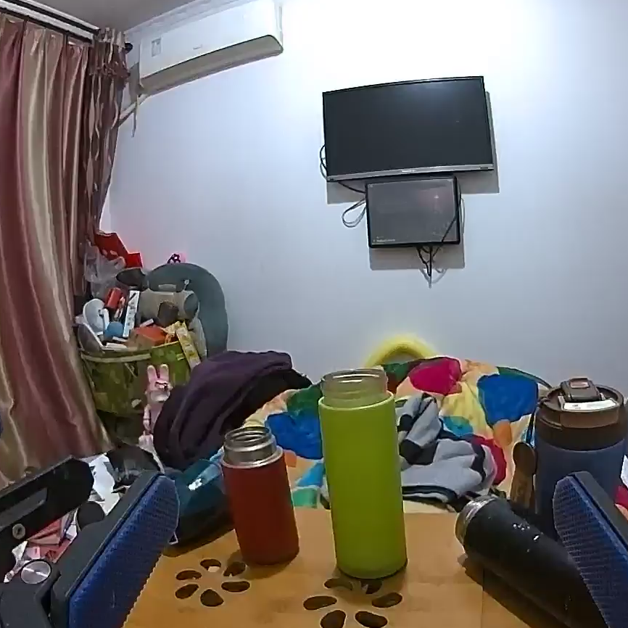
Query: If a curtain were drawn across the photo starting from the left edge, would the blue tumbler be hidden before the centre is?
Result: no
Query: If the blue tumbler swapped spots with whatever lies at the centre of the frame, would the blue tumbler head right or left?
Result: left
